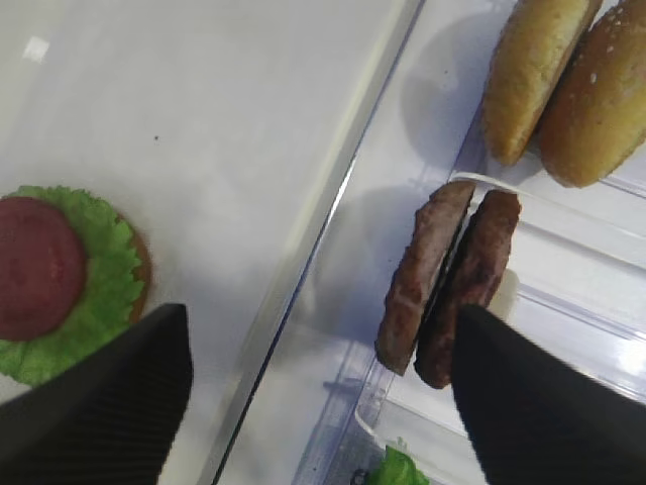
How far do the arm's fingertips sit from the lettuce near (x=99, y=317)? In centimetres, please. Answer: 20.8 cm
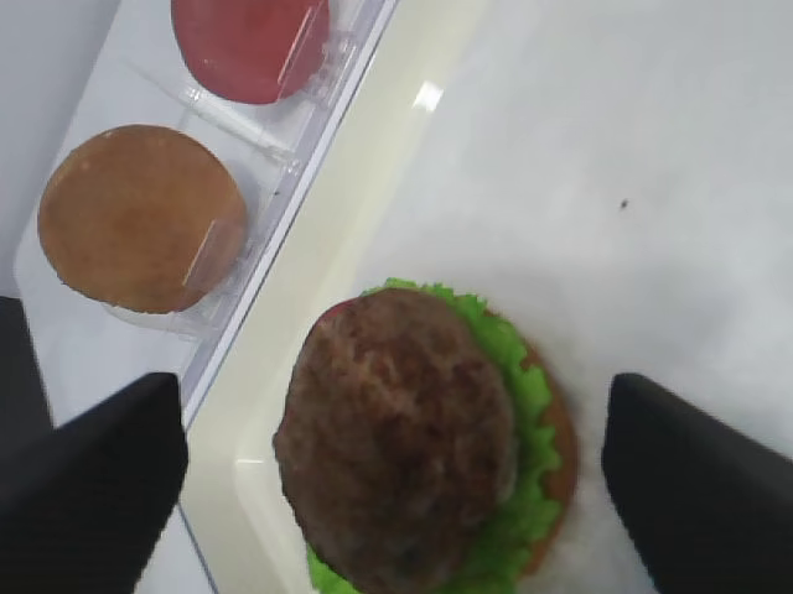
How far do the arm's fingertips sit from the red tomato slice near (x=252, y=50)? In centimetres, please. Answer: 23.7 cm
